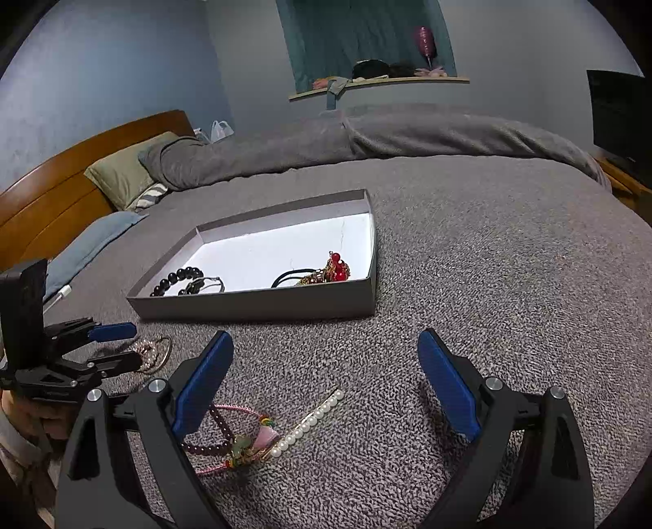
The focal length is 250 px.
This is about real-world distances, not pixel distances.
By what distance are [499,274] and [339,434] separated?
7.03 inches

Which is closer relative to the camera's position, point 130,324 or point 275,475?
point 275,475

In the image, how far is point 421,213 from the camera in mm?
304

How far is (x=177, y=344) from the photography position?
20.1cm

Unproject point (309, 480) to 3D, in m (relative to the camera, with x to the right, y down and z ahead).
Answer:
(-0.007, 0.108, 0.092)

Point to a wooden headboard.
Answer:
(61, 195)

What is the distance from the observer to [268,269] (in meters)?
0.276

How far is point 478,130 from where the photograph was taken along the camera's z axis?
0.482m

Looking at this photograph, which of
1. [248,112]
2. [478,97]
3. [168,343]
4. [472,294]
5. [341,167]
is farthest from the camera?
[248,112]

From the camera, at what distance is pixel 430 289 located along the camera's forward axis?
18.8 cm

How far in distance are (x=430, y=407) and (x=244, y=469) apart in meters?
0.108

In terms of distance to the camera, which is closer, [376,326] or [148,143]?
[376,326]

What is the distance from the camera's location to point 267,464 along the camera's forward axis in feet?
0.334

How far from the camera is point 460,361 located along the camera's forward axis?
7.9 centimetres

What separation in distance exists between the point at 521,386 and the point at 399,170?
0.475m

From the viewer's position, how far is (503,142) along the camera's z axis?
1.491 feet

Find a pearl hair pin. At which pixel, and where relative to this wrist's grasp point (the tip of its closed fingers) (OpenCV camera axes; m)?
(310, 421), offset (-0.008, 0.049, -0.010)

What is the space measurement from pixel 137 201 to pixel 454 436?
4.468 feet

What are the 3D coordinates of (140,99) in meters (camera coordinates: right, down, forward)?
(-1.302, -1.202, 1.120)

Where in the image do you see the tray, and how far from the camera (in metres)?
(261, 303), 0.193 metres
